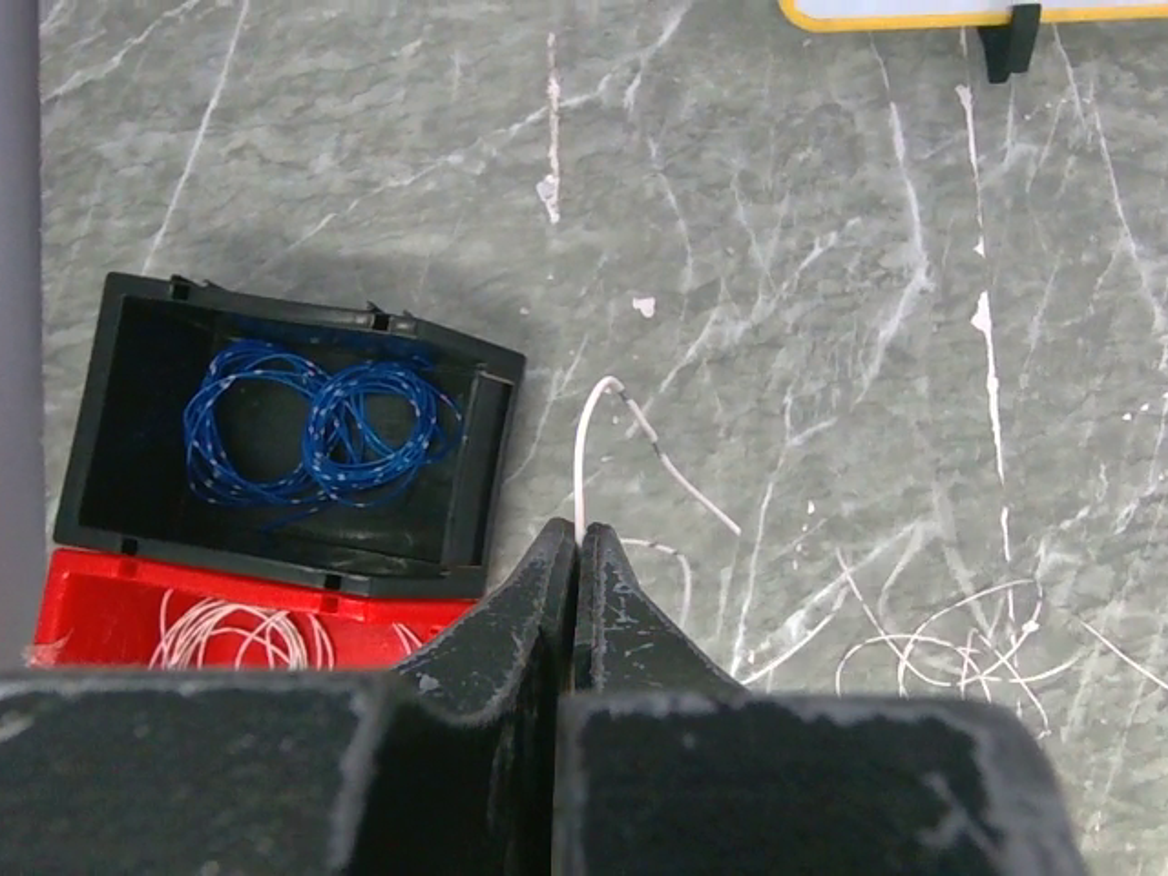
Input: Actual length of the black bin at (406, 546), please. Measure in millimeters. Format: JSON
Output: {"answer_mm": 181}
